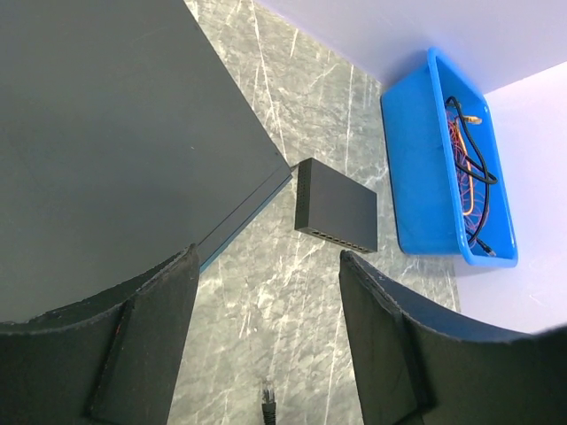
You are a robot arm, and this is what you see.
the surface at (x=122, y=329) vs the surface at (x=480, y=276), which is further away The surface at (x=480, y=276)
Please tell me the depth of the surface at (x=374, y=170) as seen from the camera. 24.8 inches
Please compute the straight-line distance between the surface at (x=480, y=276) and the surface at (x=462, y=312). 3.7 inches
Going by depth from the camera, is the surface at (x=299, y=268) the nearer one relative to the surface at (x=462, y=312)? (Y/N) Y
